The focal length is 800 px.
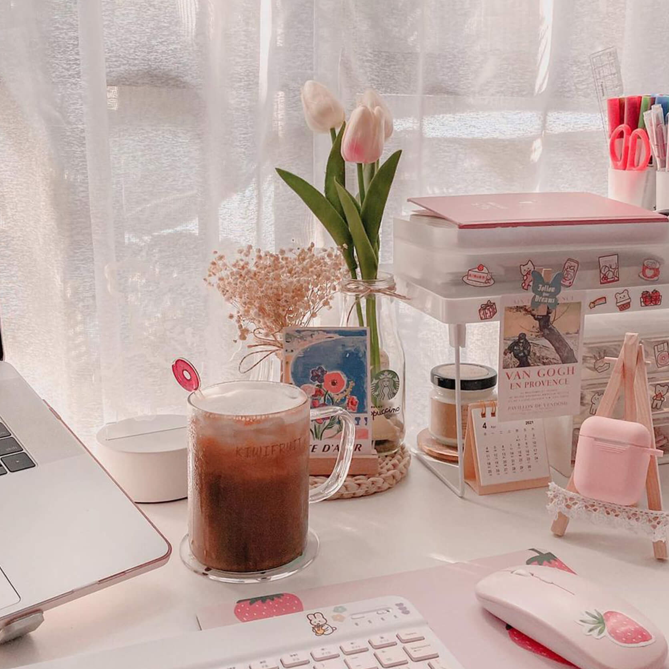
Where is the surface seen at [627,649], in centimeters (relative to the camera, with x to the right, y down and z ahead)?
(21, 23, 58)

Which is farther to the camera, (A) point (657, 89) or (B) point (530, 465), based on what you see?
(A) point (657, 89)

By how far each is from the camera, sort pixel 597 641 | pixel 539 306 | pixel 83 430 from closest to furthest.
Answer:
pixel 597 641
pixel 539 306
pixel 83 430

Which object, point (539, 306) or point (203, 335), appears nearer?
point (539, 306)

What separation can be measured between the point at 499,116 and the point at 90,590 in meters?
0.89

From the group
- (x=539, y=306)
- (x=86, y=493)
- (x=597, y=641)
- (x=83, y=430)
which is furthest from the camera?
(x=83, y=430)

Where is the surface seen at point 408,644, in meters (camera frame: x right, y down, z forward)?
(0.06, 0.23, 0.60)

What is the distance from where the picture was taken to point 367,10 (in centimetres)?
109

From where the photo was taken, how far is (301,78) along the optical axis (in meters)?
1.08

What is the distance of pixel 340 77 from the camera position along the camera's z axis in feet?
3.60

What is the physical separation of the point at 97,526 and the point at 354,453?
335 millimetres

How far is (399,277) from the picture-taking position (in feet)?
3.53

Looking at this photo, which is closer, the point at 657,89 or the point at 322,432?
the point at 322,432

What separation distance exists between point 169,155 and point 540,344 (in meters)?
0.53

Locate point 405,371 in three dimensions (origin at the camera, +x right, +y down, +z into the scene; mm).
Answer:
(97, 50, 1096)

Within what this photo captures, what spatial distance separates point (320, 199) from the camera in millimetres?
956

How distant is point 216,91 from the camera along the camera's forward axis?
1.05m

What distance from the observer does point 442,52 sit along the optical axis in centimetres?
115

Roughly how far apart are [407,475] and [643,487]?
0.30 m

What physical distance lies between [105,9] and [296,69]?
252mm

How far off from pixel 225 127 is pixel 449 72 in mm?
345

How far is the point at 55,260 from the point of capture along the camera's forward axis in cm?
104

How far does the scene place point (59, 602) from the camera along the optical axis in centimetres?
64
